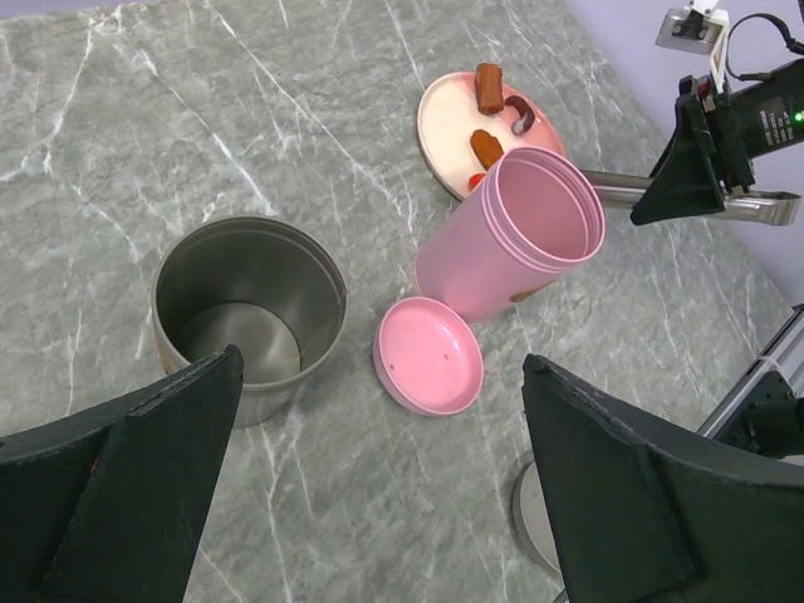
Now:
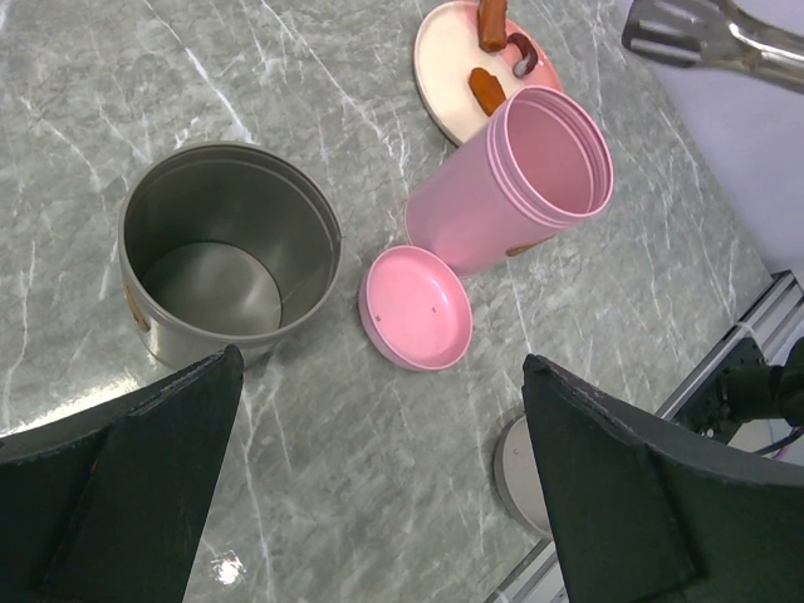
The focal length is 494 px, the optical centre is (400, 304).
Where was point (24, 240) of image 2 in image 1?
[72, 308]
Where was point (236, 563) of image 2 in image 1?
out of view
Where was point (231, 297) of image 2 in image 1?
[254, 352]
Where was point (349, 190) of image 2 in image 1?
[361, 248]
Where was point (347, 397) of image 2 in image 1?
[365, 443]
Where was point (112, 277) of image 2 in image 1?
[147, 337]
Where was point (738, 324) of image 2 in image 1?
[761, 358]
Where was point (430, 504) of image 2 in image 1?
[450, 548]
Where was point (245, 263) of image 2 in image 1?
[266, 319]
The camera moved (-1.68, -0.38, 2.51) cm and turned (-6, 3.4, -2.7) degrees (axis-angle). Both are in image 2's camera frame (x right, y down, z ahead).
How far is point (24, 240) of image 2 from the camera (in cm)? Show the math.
Match in image 1: (72, 308)
Lens distortion: small
Without the rotation = (72, 308) rotated by (6, -3.4, 2.7) degrees = (27, 238)
Parallax in x = 27 − 24 = 3 px, too small to triangulate
Depth by eye ≈ 33.2 cm
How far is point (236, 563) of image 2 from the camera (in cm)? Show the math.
Match in image 1: out of view, so can't triangulate
Depth by eye ≈ 34.2 cm
